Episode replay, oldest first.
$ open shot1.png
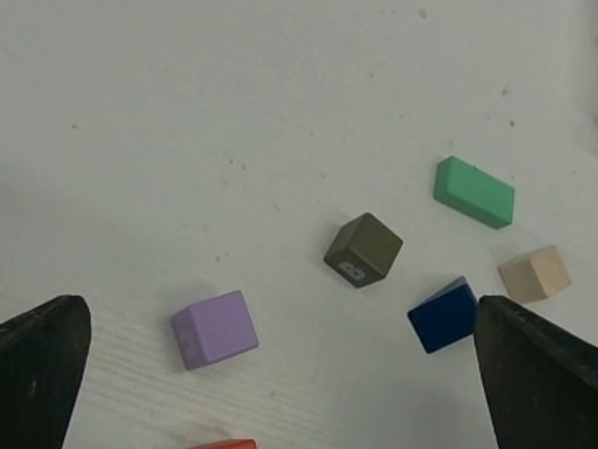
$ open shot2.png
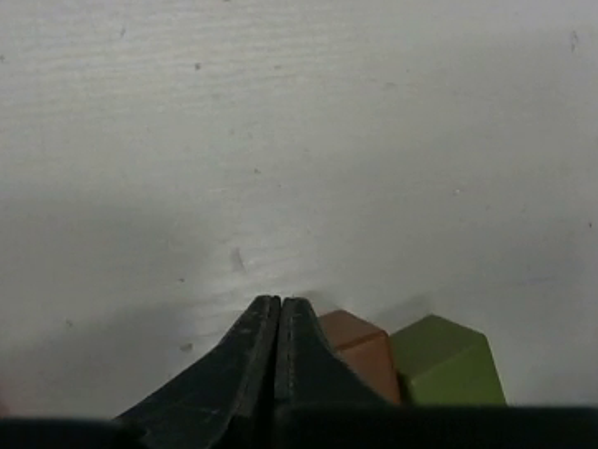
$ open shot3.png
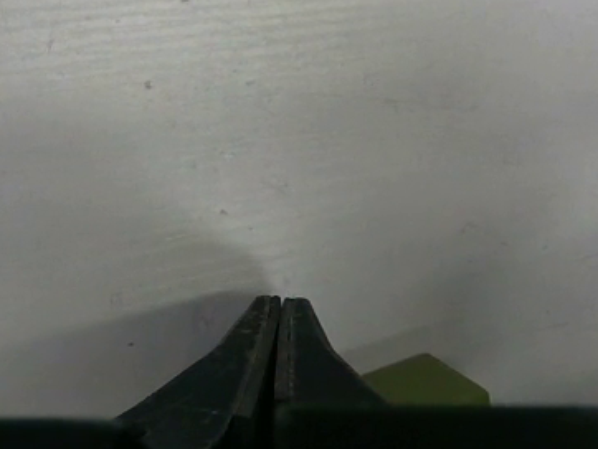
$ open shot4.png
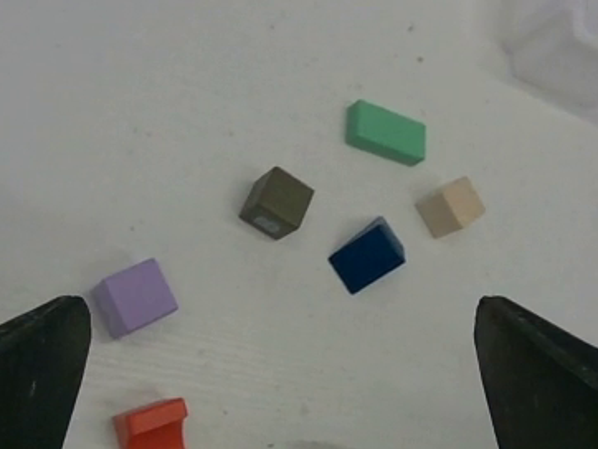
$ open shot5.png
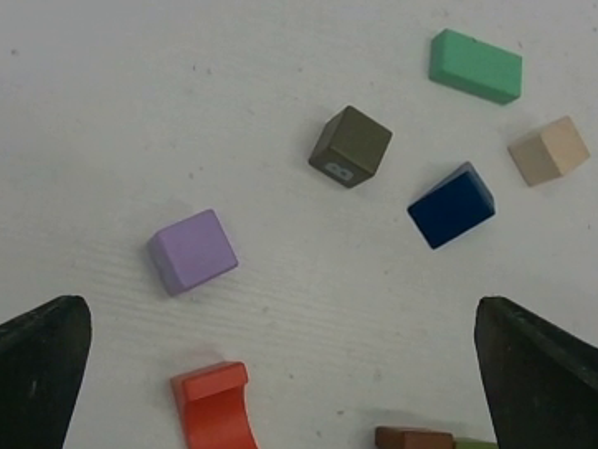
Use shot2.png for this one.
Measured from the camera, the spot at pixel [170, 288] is 18.4 centimetres away.
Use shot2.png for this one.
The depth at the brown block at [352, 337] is 18.1 centimetres.
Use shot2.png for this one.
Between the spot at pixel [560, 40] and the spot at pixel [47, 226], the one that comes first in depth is the spot at pixel [47, 226].
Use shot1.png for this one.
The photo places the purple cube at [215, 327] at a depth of 30.7 centimetres.
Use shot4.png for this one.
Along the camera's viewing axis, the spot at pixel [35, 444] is 12.8 centimetres out.
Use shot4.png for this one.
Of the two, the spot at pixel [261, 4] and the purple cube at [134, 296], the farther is the spot at pixel [261, 4].
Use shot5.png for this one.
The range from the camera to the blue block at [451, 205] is 36.3 centimetres.
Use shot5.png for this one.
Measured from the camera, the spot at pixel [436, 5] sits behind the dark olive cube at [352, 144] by 7.4 centimetres.
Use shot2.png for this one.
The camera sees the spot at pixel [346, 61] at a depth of 19.9 centimetres.
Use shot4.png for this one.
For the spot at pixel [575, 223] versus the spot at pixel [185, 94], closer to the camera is the spot at pixel [185, 94].
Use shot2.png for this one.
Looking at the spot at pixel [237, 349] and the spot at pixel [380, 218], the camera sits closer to the spot at pixel [237, 349].
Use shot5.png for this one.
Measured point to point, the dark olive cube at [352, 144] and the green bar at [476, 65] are 11.3 centimetres apart.
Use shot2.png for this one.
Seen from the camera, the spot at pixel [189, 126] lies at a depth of 18.2 centimetres.
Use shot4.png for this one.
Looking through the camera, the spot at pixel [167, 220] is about 36.9 centimetres away.
